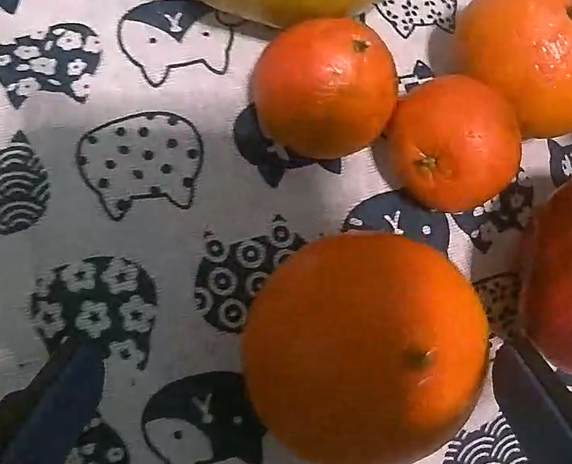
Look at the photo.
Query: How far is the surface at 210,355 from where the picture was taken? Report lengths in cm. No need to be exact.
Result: 14 centimeters.
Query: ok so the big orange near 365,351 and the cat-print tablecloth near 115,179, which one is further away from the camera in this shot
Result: The cat-print tablecloth.
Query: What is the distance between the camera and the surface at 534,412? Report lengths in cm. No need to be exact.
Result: 9 centimeters.
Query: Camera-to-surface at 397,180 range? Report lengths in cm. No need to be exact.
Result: 16 centimeters.
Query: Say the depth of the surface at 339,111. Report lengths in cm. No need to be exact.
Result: 13 centimeters.
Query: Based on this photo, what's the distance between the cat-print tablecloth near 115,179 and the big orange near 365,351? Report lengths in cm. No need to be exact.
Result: 9 centimeters.
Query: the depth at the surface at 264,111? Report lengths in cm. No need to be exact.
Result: 14 centimeters.
